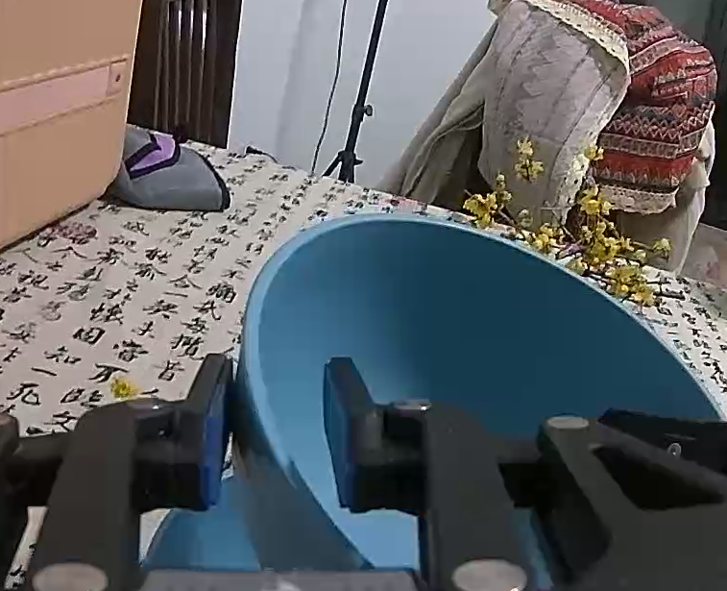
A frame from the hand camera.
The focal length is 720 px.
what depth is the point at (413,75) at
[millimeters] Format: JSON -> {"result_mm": 1973}
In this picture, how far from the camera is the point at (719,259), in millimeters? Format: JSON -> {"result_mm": 3221}
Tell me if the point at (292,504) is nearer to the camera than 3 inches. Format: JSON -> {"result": false}
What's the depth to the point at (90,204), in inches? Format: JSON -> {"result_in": 25.3}
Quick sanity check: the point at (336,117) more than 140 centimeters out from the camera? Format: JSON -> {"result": true}
